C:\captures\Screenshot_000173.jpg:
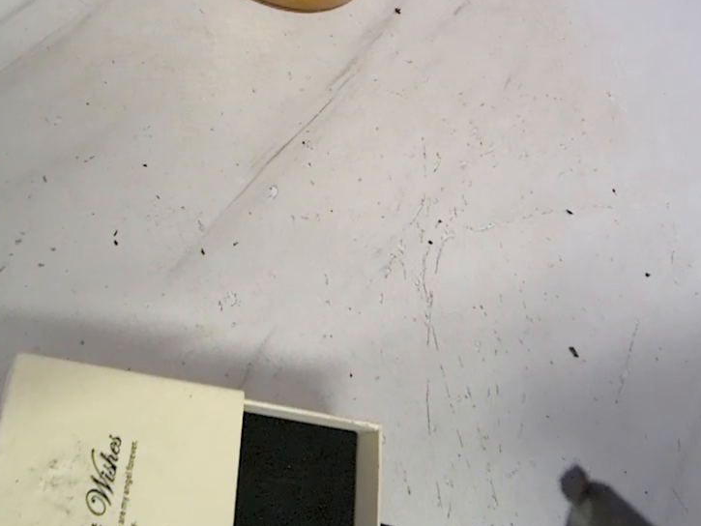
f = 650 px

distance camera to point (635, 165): 459 mm
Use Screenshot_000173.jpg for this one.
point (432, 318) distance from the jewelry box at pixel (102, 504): 180 mm
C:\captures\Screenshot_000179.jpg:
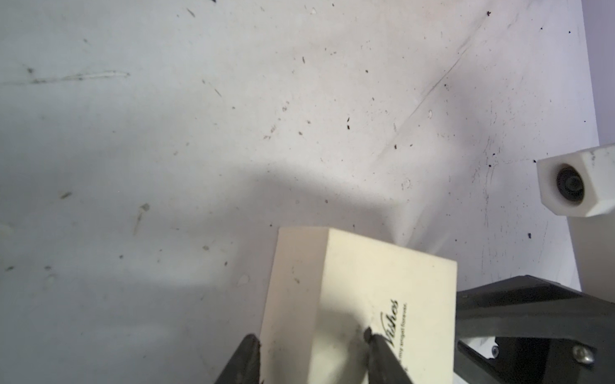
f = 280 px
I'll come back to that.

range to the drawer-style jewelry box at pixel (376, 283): 100 mm
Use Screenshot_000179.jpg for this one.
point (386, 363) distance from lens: 79 mm
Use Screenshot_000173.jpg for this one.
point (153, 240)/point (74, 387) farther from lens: point (153, 240)
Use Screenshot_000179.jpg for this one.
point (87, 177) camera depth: 87 mm
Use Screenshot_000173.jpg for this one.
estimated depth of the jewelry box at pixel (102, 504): 207 mm
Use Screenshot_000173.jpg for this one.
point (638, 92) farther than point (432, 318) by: 150 mm
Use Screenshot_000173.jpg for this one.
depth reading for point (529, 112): 422 mm
